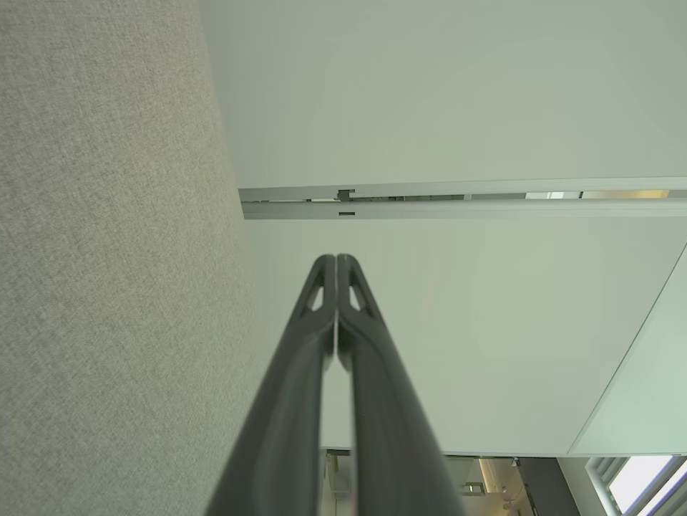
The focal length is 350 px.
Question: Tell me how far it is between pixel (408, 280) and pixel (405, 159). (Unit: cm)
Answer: 29.7 cm

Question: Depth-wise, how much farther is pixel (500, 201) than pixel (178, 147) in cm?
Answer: 46.8 cm

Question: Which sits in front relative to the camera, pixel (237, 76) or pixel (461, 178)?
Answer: Pixel (237, 76)

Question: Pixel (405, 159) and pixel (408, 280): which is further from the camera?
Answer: Pixel (408, 280)

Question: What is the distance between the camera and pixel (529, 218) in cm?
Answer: 75.2 cm

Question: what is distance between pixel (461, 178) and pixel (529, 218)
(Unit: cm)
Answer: 18.2 cm

